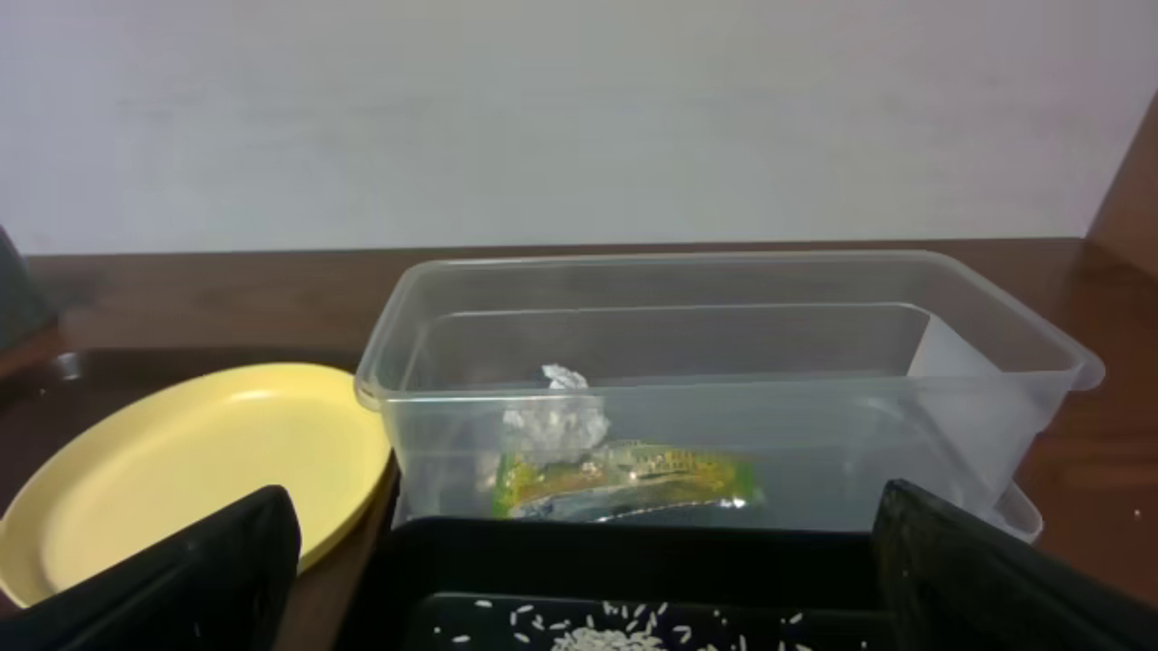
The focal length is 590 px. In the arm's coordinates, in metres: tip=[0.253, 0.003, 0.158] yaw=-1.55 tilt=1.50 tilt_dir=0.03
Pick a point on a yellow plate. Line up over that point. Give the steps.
Yellow plate: pixel (250, 427)
Going straight down, the gripper lands: below the picture
Error right in the picture ≈ -0.210 m
Error up in the picture ≈ 0.221 m
Picture right, in the arm's axes = (cos(yaw), sin(yaw)) = (cos(-1.55), sin(-1.55)) = (0.021, -1.000)
Picture up, in the arm's axes = (-sin(yaw), cos(yaw)) = (1.000, 0.021)
Move = error right × picture right + error up × picture up = -0.210 × (0.021, -1.000) + 0.221 × (1.000, 0.021) = (0.217, 0.215) m
New position = tip + move = (0.253, 0.003) + (0.217, 0.215) = (0.470, 0.218) m
Distance to move = √(0.217² + 0.215²) = 0.305 m
Lined up before the move (within 0.02 m)? 0.305 ≥ 0.02, so no
